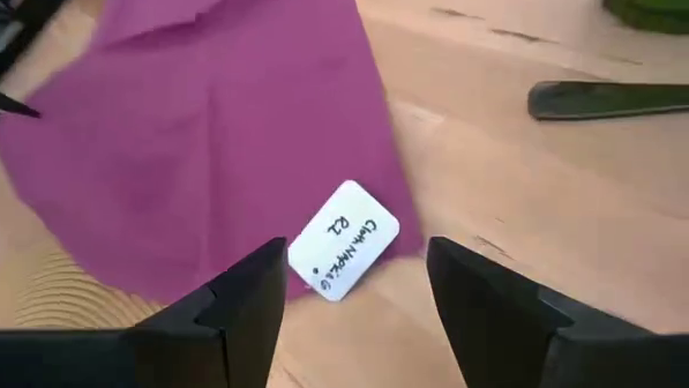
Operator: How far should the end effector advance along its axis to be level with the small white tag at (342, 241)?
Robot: That'd be 49 millimetres.
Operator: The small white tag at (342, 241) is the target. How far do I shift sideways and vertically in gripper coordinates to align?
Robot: You'd move 1 millimetre left and 25 millimetres down.
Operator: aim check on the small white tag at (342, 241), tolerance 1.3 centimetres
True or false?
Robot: False.
